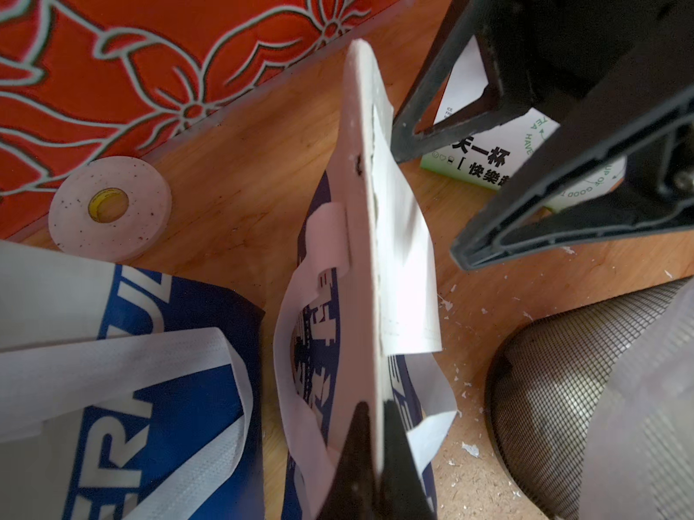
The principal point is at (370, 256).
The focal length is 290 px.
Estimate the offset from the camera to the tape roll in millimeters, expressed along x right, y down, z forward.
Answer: (-307, -80, 338)
